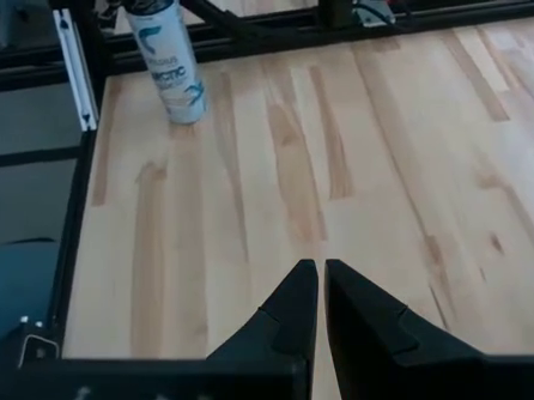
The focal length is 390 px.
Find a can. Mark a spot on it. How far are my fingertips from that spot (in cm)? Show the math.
Where the fingertips would meet: at (327, 278), depth ≈ 10.9 cm
Can: at (170, 60), depth ≈ 44.2 cm
Forward = object depth − fingertip depth = 44.2 − 10.9 = 33.3 cm
Right of the fingertips ≈ -14.6 cm
Down from the fingertips ≈ -19.2 cm
Total distance = √(forward² + right² + down²) = √(33.3² + (-14.6)² + (-19.2)²) = 41.1 cm
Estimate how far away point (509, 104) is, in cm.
50.9
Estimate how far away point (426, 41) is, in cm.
58.8
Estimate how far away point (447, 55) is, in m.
0.567
